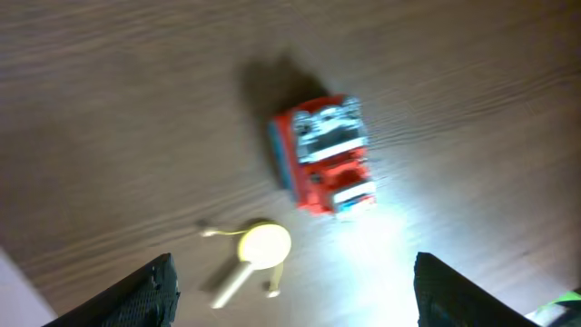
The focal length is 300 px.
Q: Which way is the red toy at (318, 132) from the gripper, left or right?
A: right
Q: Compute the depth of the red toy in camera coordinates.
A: around 22.5cm
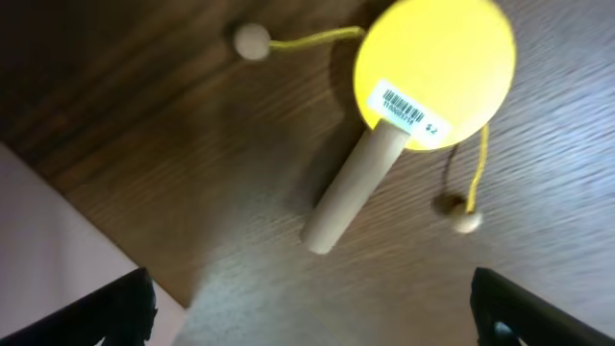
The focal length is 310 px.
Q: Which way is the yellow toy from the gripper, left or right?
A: right
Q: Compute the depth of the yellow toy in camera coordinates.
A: around 10.0cm
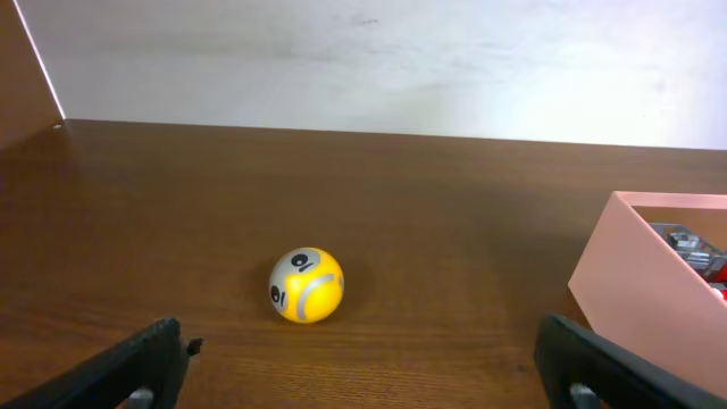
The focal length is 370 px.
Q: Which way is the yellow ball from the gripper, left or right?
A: left
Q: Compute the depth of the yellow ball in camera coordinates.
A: around 26.8cm
